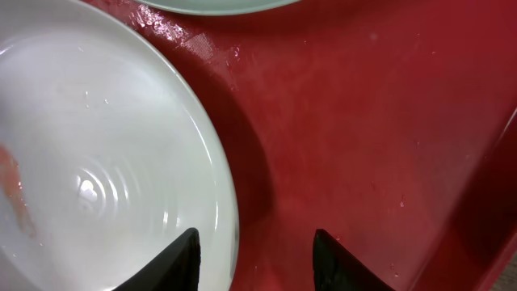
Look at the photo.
Laterally, the tray at (371, 121) lies away from the gripper tips by 48mm right.
To bring the fingertips to the white plate at (98, 145), the gripper must move 76mm left, 18mm up and 42mm forward.
Along the gripper's pointing direction, the tray at (371, 121) lies ahead of the fingertips by 32mm.
In the wrist camera image, the vertical offset of the tray at (371, 121) from the gripper's pointing line is 34mm up.
